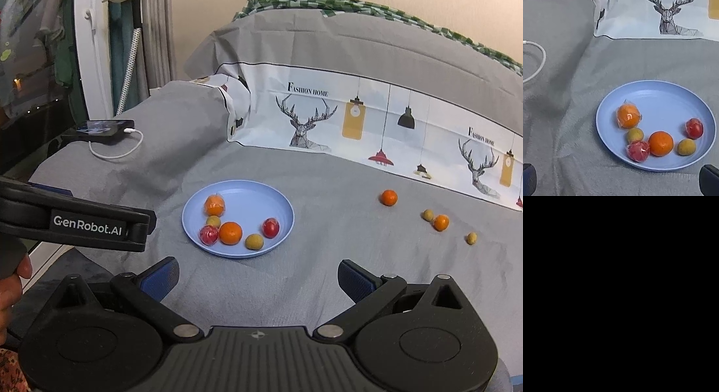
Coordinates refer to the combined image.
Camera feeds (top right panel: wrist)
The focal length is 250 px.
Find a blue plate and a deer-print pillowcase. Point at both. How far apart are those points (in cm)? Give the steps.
Blue plate: pixel (670, 97), depth ≈ 46.1 cm
Deer-print pillowcase: pixel (694, 10), depth ≈ 68.6 cm
Offset in the image plane ≈ 29.9 cm
Depth offset = 68.6 − 46.1 = 22.5 cm
Straight-line distance = √(offset in the image plane² + depth offset²) = √(29.9² + 22.5²) = 37.4 cm
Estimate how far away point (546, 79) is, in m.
0.325
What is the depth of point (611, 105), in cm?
43.9
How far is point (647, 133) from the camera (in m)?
0.406
